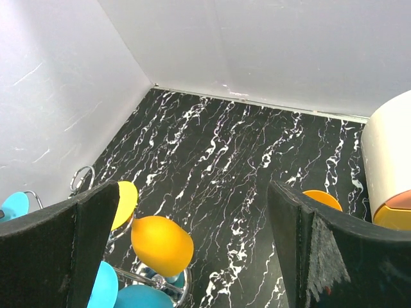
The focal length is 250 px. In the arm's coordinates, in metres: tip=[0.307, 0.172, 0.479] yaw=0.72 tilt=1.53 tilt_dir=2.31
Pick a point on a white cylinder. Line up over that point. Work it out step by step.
White cylinder: at (388, 147)
Going straight down, the gripper lands at: (276, 294)
Offset right in the picture ~ 0.219 m
Offset up in the picture ~ 0.158 m
Picture right, in the arm's axes = (cos(yaw), sin(yaw)) = (cos(0.72), sin(0.72)) = (0.752, 0.659)
Picture up, in the arm's axes = (-sin(yaw), cos(yaw)) = (-0.659, 0.752)
Move = offset right * picture right + offset up * picture up = 0.219 * (0.752, 0.659) + 0.158 * (-0.659, 0.752) = (0.061, 0.263) m
Target = tip + move = (0.307, 0.172) + (0.061, 0.263) = (0.368, 0.435) m
Length of the move = sqrt(0.061**2 + 0.263**2) = 0.270 m
Already lined up (within 0.02 m)? 0.270 >= 0.02, so no
